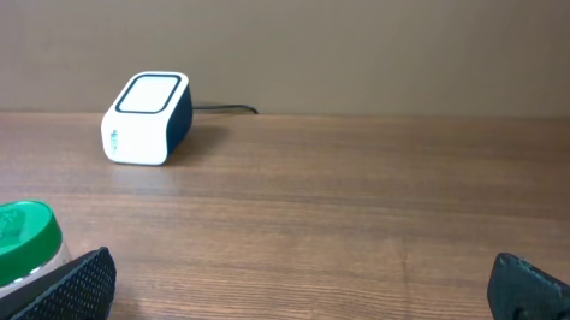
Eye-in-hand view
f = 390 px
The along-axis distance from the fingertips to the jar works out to 0.12 m.
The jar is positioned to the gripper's left.
